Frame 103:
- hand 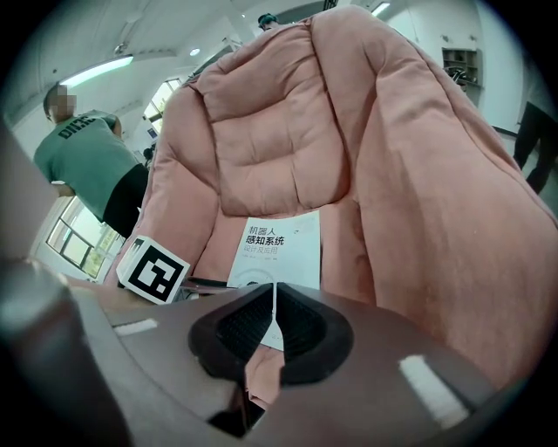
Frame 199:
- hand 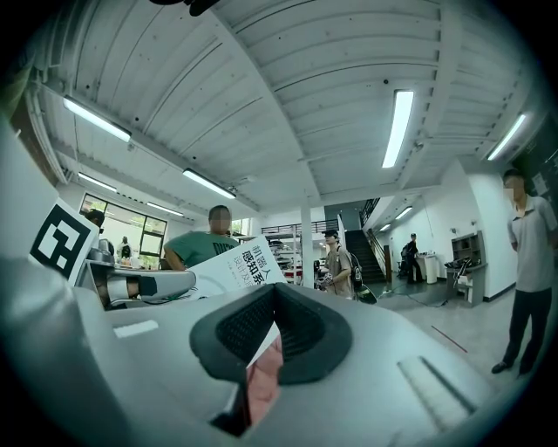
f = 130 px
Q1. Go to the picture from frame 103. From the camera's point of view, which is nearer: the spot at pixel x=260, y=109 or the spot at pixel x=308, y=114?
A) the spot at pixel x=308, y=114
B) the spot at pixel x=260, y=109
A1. A

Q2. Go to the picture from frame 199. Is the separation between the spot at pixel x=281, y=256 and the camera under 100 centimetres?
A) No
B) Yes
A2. A

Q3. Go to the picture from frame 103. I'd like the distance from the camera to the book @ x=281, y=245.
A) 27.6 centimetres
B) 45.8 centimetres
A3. A

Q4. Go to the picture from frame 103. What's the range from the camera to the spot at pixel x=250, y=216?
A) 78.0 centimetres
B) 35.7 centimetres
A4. B

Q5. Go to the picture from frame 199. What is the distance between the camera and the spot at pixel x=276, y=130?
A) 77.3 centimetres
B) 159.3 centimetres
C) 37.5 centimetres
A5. B

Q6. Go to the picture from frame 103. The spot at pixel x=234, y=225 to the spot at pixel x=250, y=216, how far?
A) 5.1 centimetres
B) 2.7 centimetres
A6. A

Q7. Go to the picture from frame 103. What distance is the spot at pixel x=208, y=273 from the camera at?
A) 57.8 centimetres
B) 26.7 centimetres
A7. B

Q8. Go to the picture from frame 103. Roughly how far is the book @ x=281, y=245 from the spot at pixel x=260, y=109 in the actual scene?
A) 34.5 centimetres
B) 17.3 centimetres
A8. A

